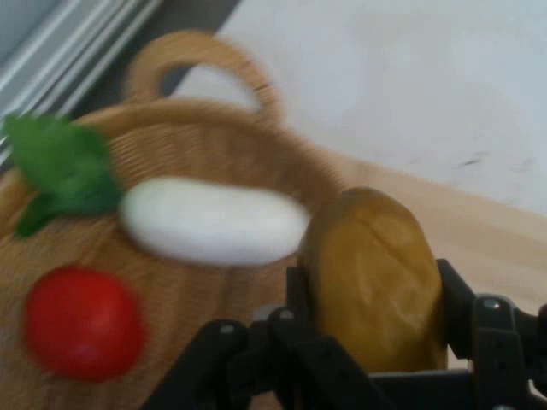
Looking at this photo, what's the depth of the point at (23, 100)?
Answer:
Roughly 44.4 centimetres
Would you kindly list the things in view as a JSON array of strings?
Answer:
["woven basket with a handle", "white radish-like vegetable with green leaves", "red tomato", "yellowish-brown potato-like object", "black gripper"]
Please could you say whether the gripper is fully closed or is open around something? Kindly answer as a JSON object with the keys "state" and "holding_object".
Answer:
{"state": "open around something", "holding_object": true}
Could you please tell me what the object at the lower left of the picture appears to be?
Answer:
It appears to be a round red tomato with a shiny surface.
